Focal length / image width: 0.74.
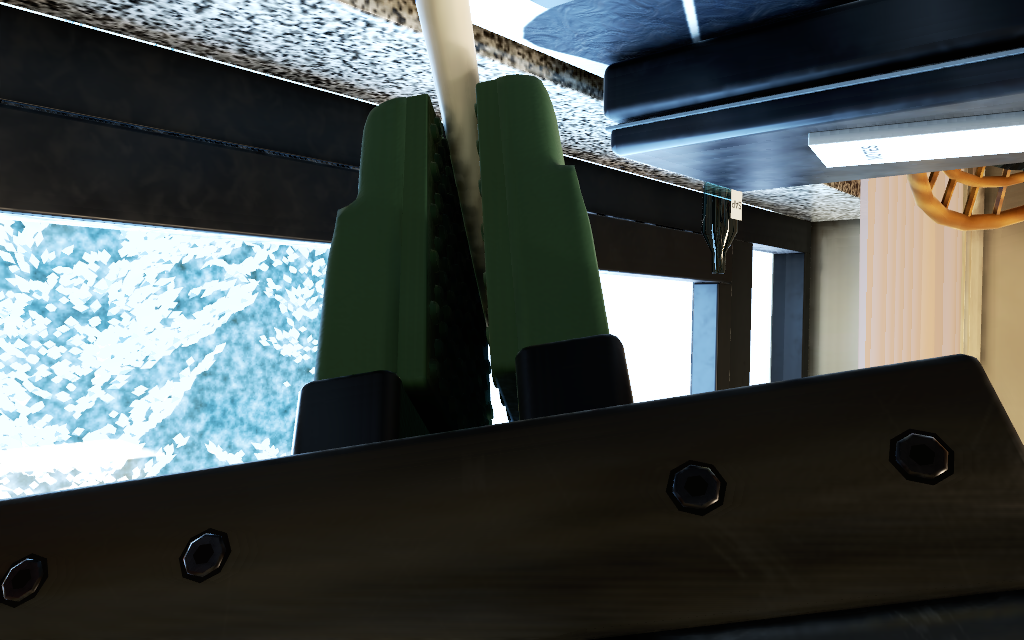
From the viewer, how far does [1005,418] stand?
61mm

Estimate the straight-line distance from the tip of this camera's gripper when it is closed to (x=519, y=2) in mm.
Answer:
583

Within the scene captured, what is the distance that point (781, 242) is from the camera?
178.8cm

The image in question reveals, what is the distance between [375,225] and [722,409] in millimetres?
52

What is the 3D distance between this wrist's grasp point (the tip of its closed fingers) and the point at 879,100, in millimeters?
586

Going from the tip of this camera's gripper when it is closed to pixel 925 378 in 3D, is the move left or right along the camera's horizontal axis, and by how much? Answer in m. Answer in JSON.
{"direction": "right", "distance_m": 0.040}

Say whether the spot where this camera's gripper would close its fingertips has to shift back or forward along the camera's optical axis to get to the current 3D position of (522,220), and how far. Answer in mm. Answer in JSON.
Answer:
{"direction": "back", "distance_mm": 36}

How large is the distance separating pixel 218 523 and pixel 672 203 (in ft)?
4.636

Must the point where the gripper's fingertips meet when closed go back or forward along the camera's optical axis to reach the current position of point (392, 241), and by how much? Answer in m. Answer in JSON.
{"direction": "back", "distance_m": 0.034}

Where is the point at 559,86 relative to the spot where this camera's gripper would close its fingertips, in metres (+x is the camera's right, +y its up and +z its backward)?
(0.057, 0.230, -0.700)

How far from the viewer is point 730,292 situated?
1.564m

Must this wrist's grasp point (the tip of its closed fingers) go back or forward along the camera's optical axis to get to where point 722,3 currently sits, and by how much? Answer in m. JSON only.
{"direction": "forward", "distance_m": 0.520}

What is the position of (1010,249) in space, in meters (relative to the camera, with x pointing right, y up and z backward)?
(1.579, 0.223, -2.414)

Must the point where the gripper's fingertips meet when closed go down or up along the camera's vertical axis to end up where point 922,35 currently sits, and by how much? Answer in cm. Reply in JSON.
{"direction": "up", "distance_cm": 19.5}

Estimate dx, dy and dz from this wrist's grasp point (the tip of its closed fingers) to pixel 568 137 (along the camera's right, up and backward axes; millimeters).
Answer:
(84, 231, -935)

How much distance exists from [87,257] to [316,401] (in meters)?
6.278

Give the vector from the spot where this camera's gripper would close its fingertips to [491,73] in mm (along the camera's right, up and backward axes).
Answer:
(-16, 231, -659)

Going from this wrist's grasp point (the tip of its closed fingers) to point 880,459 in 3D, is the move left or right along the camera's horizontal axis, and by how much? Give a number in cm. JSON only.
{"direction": "right", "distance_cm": 3.5}

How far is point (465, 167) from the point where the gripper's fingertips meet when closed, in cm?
1.1

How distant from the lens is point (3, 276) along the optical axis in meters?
10.806
